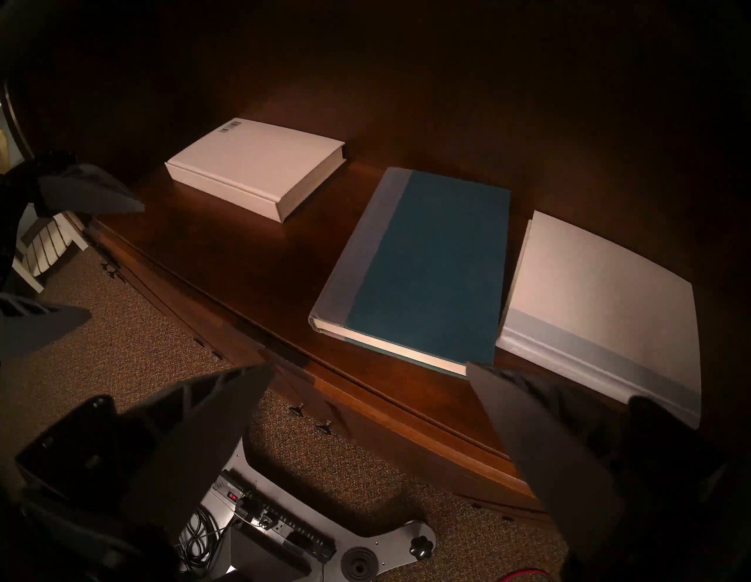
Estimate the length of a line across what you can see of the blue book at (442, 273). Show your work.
Real size ≈ 15.9 cm
Opposite edges: (342, 253), (502, 286)
Size in the image = √((502 − 342)² + (286 − 253)²) = 163 px
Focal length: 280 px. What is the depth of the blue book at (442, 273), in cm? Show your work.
Depth = focal length × real size ÷ size in the image = 280 × 15.9 ÷ 163 = 27.3 cm
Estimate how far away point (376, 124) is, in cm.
36.5
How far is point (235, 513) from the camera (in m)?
0.621
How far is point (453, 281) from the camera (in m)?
0.268
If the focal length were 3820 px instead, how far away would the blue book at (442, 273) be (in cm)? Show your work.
Depth = focal length × real size ÷ size in the image = 3820 × 15.9 ÷ 163 = 372.6 cm
